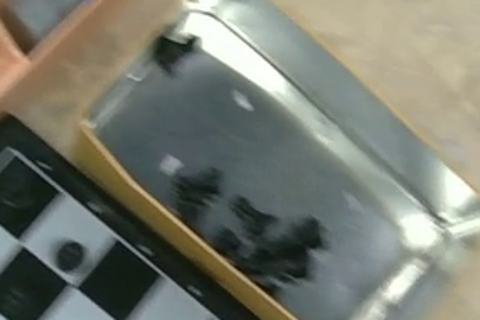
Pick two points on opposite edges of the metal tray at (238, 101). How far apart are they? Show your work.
True size: about 20.0 cm
Edge pixels: (150, 47), (440, 294)
Apparent size = sqrt((440 - 150)^2 + (294 - 47)^2) = 381 px
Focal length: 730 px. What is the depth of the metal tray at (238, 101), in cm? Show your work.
Depth = focal length * true size / apparent size = 730 * 20.0 / 381 = 38.3 cm
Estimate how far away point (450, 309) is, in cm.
40.8
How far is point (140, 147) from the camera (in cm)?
37.5
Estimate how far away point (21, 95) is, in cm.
34.9
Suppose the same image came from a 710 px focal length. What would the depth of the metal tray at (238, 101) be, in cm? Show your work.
Depth = focal length * true size / apparent size = 710 * 20.0 / 381 = 37.3 cm
